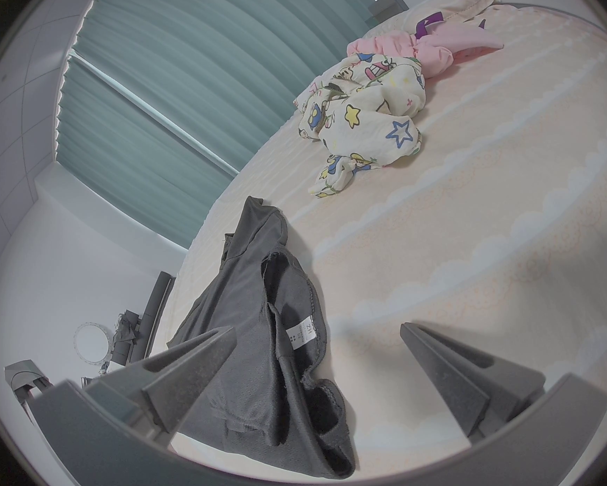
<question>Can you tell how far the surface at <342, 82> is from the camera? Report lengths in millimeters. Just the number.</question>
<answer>226</answer>
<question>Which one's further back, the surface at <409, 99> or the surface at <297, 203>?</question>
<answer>surface at <297, 203></answer>
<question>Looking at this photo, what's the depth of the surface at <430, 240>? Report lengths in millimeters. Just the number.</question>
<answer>104</answer>
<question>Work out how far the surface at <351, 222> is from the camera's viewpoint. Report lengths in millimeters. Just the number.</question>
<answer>168</answer>
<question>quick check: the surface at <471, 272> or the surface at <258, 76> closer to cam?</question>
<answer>surface at <471, 272></answer>
